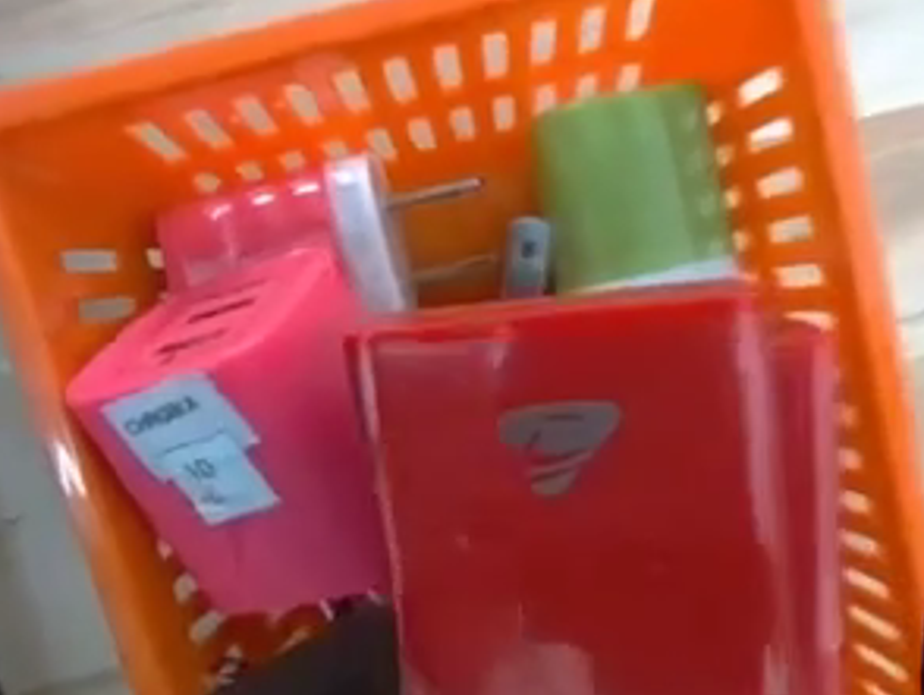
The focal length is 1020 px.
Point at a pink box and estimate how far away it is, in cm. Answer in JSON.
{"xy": [209, 438], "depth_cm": 12.3}
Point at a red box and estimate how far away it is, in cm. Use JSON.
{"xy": [586, 533], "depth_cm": 10.9}
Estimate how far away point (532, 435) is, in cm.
10.6
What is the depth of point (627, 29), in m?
0.138
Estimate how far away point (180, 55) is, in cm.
12.0
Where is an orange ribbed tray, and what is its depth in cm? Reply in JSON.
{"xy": [862, 331], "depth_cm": 13.2}
